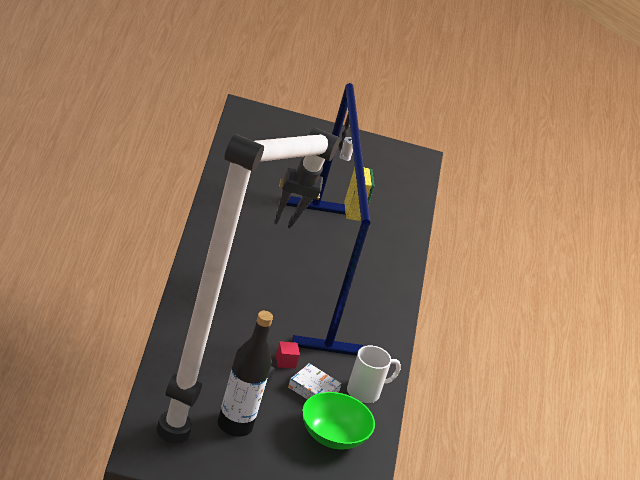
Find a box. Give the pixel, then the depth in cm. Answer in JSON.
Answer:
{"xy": [313, 382], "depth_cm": 438.0}

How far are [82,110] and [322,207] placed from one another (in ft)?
6.33

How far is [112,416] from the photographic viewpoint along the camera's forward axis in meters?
5.54

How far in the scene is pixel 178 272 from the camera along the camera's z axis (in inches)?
181.81

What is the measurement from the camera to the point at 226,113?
5176 mm

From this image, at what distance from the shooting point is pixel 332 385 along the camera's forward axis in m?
4.39

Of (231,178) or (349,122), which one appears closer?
(231,178)

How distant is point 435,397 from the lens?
5.92 m

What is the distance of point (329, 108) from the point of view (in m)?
7.01

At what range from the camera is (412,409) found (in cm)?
585.1

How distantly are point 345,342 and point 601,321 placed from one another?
2.04 meters

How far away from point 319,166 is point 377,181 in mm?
876

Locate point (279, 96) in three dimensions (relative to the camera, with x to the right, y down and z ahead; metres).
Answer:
(-0.140, -0.494, 6.998)

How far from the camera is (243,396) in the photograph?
416.3 centimetres

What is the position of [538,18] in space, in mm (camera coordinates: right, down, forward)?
(846, -857, 7861)

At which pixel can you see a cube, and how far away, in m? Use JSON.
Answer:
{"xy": [287, 355], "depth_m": 4.418}

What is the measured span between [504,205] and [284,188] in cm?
259.3

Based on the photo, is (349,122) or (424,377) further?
(424,377)
